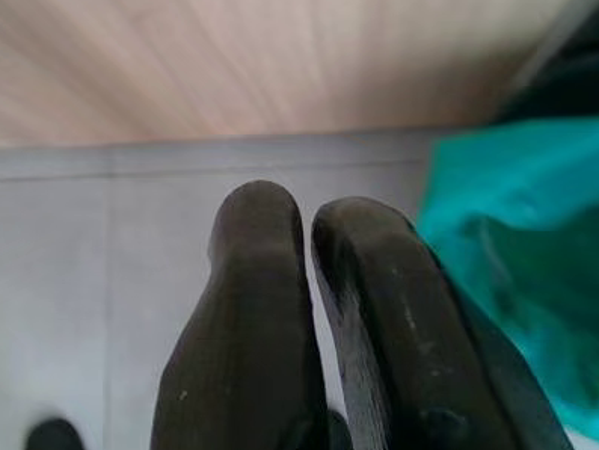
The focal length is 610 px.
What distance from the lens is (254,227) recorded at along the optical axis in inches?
3.22

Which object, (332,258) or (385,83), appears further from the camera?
(385,83)

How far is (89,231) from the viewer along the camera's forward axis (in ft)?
2.245

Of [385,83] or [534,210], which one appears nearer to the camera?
[534,210]

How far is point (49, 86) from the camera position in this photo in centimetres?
45.0

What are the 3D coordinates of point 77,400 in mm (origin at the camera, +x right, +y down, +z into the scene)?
(-246, 195, 669)

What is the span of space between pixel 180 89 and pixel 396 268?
0.430m

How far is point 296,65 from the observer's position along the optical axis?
43.2cm

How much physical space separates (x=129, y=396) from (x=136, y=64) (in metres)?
0.398

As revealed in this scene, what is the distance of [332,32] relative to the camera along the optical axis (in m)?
0.377

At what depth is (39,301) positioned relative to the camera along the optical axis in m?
0.682

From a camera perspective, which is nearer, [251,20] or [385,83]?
[251,20]

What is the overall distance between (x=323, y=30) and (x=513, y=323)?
0.219 meters

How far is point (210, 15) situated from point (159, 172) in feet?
1.177

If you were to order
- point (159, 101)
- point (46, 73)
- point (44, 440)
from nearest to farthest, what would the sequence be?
1. point (46, 73)
2. point (159, 101)
3. point (44, 440)

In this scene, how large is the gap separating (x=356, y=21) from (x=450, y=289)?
0.317 metres

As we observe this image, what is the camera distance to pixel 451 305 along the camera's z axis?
6.8 centimetres

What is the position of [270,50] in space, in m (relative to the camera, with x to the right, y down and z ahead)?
(-0.019, -0.117, 0.401)

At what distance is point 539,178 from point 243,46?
198 millimetres

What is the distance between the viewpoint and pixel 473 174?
1.255ft

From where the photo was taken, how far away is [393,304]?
0.068 metres

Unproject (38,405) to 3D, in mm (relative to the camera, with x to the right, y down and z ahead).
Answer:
(-293, 203, 672)

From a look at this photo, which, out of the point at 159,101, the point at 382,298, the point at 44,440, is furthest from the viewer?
the point at 44,440
